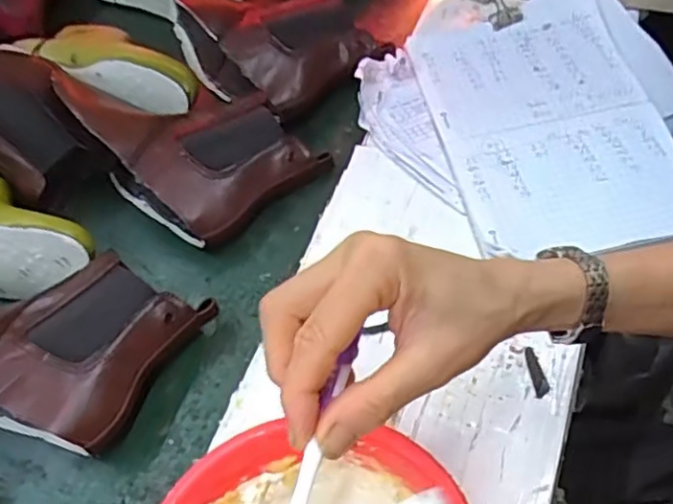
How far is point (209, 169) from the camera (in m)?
0.599
